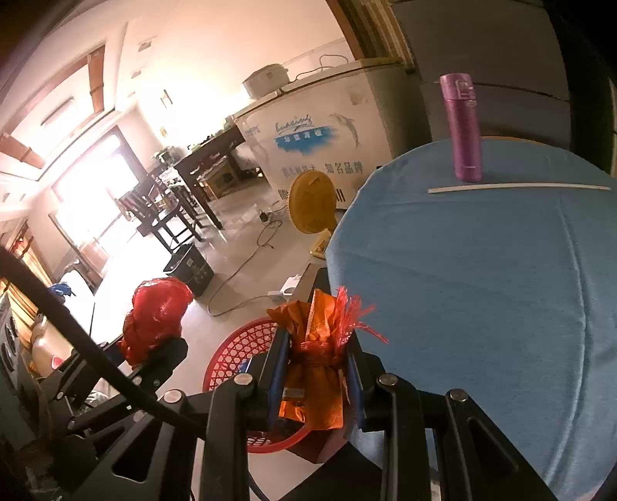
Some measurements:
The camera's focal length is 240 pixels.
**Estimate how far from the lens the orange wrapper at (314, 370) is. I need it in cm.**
Roughly 10.7 cm.

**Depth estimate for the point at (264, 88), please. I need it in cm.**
Roughly 107.2 cm.

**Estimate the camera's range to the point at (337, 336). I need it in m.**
Roughly 0.111 m.

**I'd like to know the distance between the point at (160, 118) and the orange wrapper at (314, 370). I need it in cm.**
Roughly 504.7 cm.

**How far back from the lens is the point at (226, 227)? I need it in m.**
Roughly 2.151 m.

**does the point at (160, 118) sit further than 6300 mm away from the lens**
No.

